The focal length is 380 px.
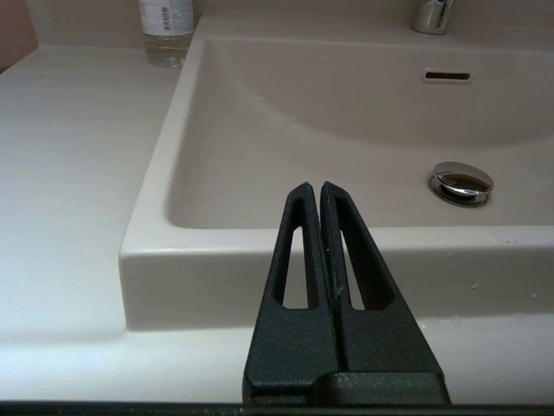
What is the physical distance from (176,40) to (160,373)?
16.34 inches

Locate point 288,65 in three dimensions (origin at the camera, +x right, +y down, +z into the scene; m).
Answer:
(0.013, -0.168, 0.445)

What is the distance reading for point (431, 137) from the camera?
19.42 inches

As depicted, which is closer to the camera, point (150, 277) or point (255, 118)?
point (150, 277)

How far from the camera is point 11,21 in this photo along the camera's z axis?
19.95 inches

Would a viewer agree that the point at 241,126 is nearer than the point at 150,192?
No

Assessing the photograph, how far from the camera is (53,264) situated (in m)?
0.233

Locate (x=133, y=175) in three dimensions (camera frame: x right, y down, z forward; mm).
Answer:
(-116, -26, 304)

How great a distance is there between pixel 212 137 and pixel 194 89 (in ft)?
0.138

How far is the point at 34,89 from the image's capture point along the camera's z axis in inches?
16.30

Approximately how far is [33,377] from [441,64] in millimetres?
500

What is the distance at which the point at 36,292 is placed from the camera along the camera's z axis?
21.6 cm

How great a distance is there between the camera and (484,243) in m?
0.175

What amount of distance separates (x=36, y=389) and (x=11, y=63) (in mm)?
540

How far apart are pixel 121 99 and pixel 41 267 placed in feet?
0.766

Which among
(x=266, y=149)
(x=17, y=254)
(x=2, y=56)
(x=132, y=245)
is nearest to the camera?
(x=132, y=245)

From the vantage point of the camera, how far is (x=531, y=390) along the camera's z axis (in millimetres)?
175

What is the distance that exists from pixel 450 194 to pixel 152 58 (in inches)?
15.87

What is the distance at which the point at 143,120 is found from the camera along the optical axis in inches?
14.70

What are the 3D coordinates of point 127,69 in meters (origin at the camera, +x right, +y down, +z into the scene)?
(-0.185, -0.171, 0.468)

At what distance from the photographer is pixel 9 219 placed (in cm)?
26.2

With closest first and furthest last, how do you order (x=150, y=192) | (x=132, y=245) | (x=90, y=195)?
(x=132, y=245) → (x=150, y=192) → (x=90, y=195)

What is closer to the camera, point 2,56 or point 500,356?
point 500,356
